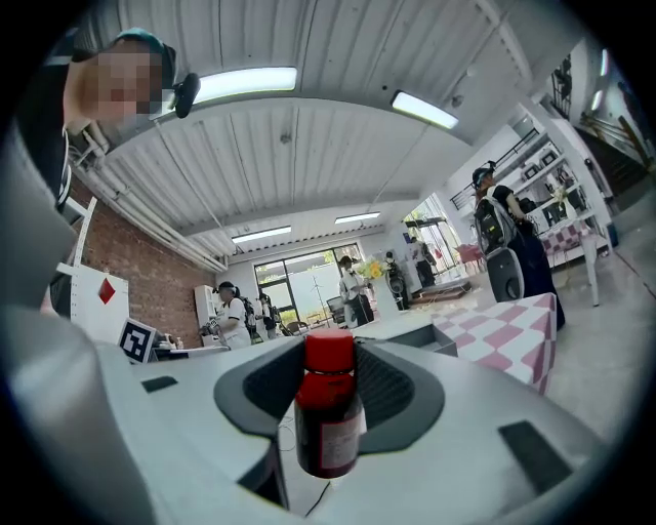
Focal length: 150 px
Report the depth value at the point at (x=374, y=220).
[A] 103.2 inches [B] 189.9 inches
[B]
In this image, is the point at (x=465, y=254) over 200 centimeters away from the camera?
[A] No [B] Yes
[B]
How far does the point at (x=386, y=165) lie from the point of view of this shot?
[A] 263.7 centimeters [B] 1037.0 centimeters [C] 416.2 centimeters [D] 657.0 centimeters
[A]
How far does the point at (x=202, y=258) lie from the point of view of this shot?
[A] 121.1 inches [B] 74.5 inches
[A]
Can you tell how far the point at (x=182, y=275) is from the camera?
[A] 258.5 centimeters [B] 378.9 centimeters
[A]
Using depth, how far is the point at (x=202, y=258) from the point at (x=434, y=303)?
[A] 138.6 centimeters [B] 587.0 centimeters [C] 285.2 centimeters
[B]
